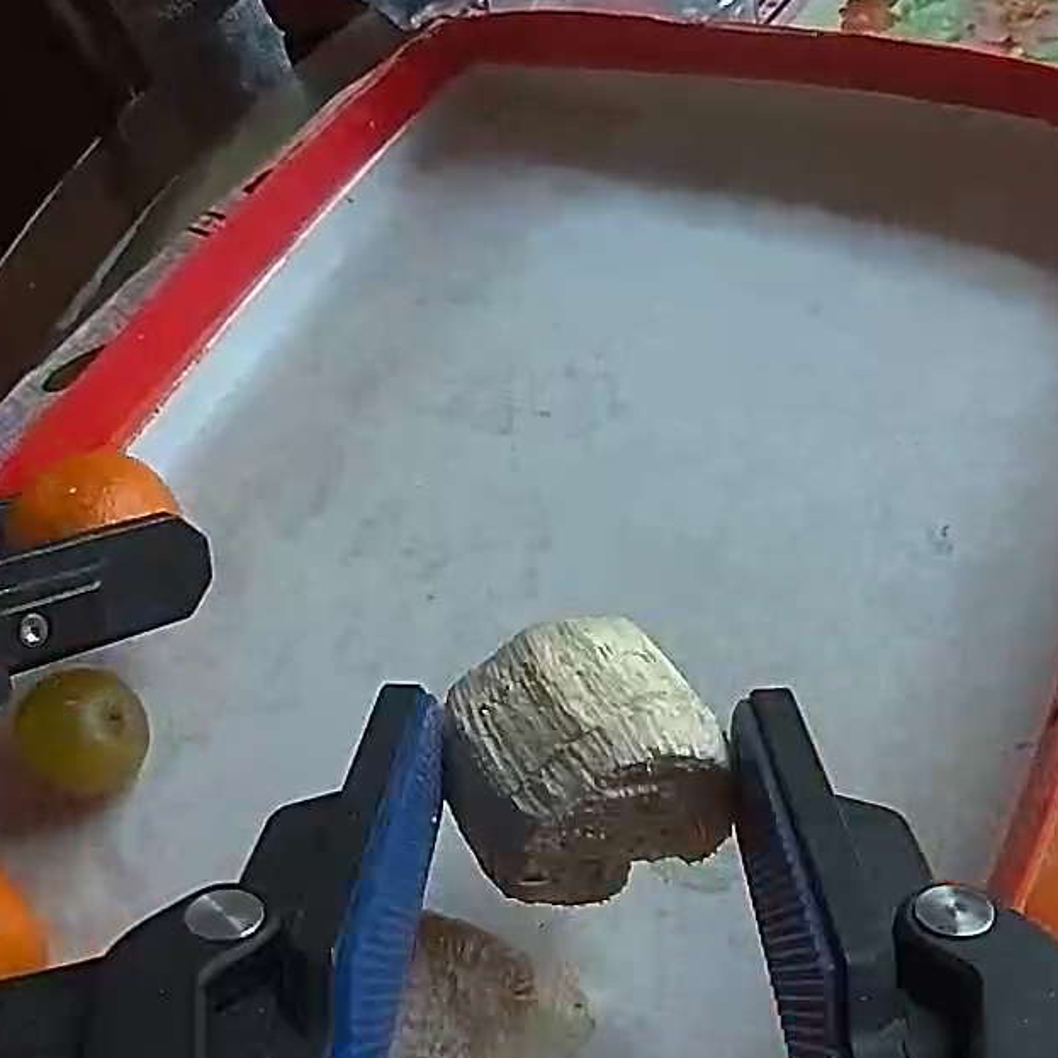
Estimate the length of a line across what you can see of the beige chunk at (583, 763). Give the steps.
Actual span ≈ 3.1 cm
Edge pixels: (528, 628), (628, 872)
Apparent span = √((628 - 528)² + (872 - 628)²) = 264 px
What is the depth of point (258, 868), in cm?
8.7
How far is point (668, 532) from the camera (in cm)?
18.9
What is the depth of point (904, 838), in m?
0.091
